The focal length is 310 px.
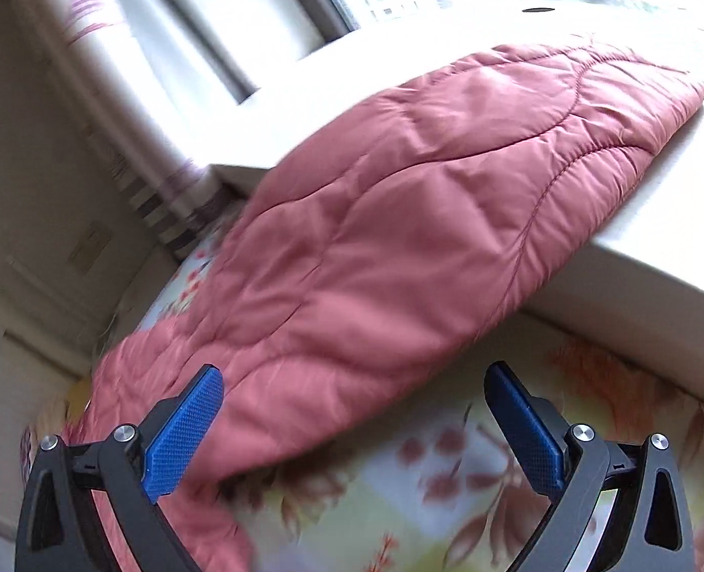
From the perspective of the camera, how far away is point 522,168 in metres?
0.08

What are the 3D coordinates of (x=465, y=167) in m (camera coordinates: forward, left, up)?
(0.096, -0.039, 0.040)

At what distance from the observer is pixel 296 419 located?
106mm

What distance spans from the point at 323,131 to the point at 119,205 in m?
1.03

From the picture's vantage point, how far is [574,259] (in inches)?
3.55

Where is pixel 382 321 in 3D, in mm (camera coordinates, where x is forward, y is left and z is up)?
(101, -10, -11)

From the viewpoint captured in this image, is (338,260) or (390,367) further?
(338,260)

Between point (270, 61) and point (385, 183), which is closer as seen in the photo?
point (385, 183)

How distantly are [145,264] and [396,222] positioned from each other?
42.80 inches

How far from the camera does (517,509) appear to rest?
99 millimetres

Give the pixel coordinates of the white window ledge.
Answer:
[657,228]

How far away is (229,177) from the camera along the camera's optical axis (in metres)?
0.35

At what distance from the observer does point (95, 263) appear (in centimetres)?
81.1

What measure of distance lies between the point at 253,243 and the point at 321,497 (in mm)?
148

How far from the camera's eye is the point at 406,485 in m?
0.13

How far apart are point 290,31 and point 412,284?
725 millimetres

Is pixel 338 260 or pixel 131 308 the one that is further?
pixel 131 308

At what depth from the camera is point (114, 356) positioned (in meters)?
0.28
